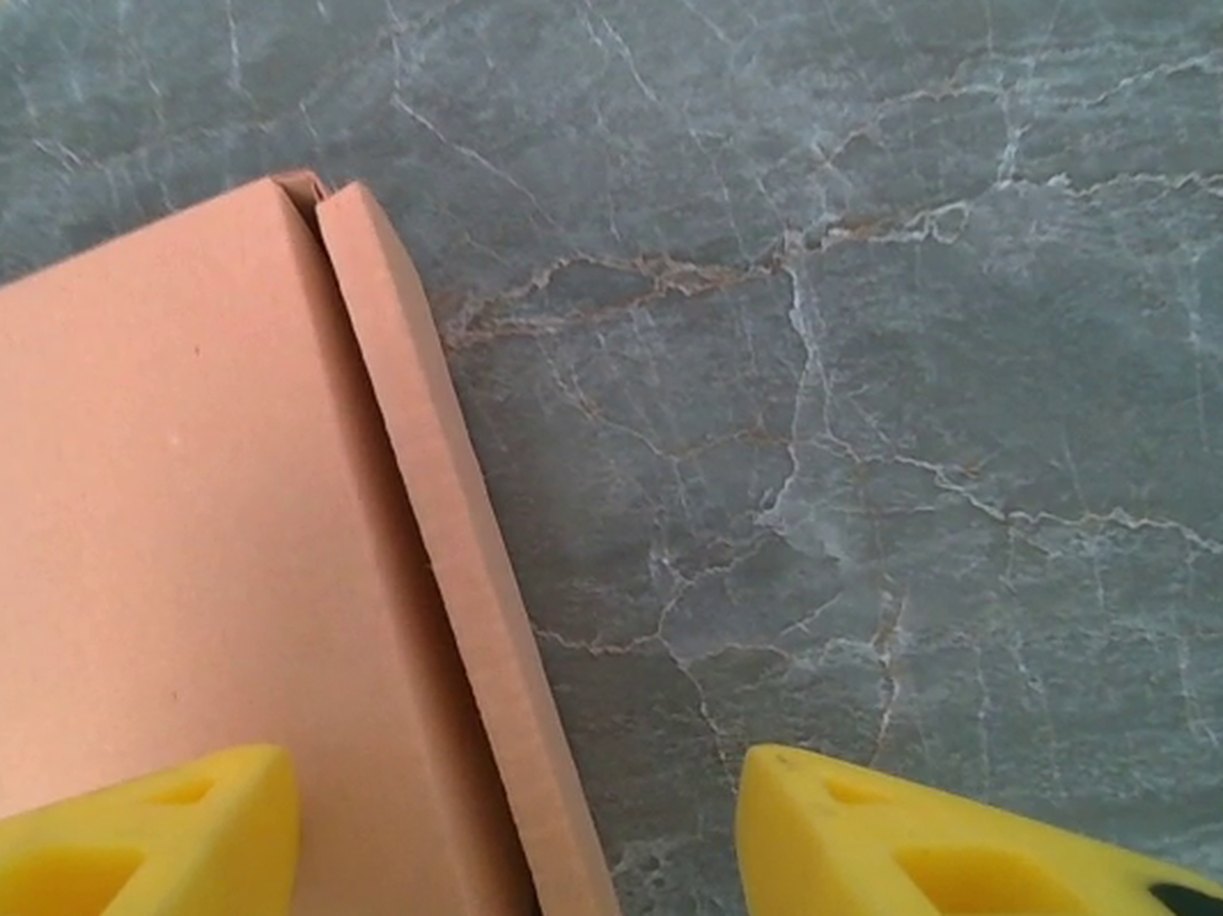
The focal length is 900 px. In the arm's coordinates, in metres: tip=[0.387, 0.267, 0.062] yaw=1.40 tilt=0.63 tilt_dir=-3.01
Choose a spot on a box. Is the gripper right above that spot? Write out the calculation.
Box: at (104, 531)
Going straight down, the gripper lands at: (522, 781)
Error right in the picture ≈ -0.050 m
Error up in the picture ≈ 0.027 m
Picture right, in the arm's axes = (cos(yaw), sin(yaw)) = (cos(1.40), sin(1.40)) = (0.170, 0.985)
Picture up, in the arm's axes = (-sin(yaw), cos(yaw)) = (-0.985, 0.170)
Move = error right × picture right + error up × picture up = -0.050 × (0.170, 0.985) + 0.027 × (-0.985, 0.170) = (-0.035, -0.045) m
Target = tip + move = (0.387, 0.267) + (-0.035, -0.045) = (0.352, 0.222) m
Length of the move = √((-0.035)² + (-0.045)²) = 0.057 m
Lined up (within 0.02 m)? 0.057 ≥ 0.02, so no
